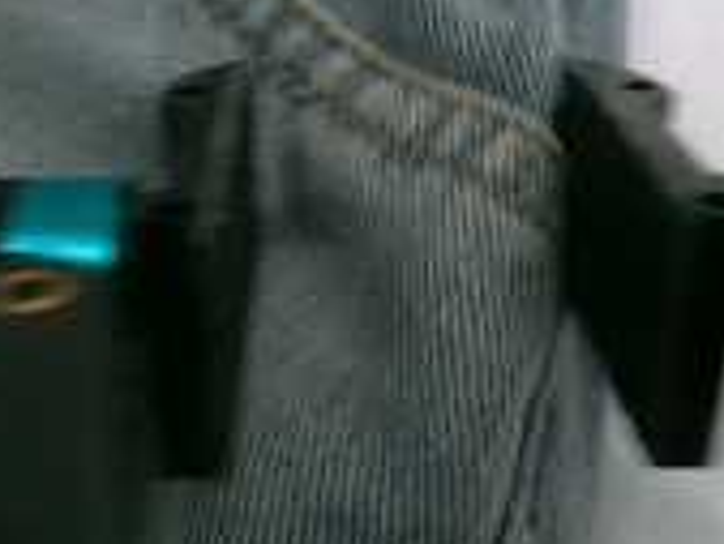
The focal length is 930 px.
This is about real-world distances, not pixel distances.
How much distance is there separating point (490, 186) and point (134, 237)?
3.9cm

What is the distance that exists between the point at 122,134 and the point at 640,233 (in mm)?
65

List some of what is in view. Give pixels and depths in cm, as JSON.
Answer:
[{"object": "pocket stitching", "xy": [391, 130], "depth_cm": 10.4}]

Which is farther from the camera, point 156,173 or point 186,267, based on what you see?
point 156,173

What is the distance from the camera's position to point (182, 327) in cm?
8.2

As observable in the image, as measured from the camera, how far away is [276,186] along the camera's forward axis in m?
0.111

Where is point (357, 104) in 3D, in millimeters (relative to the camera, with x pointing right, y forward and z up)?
(-1, 107, 19)

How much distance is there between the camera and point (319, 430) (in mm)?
99

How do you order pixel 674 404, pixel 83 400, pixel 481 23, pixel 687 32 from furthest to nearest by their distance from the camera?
pixel 687 32 → pixel 481 23 → pixel 674 404 → pixel 83 400

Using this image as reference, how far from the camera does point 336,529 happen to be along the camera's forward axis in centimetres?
9.6

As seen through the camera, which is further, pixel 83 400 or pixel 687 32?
pixel 687 32

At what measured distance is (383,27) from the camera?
0.361 ft

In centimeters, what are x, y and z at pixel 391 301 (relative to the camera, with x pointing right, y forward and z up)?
(0.3, 10.1, -0.3)

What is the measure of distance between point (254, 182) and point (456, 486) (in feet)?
0.128

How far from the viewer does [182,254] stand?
0.264 ft

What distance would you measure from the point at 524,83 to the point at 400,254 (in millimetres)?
24

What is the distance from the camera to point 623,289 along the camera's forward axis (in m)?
0.091

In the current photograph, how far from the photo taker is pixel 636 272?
0.289 ft
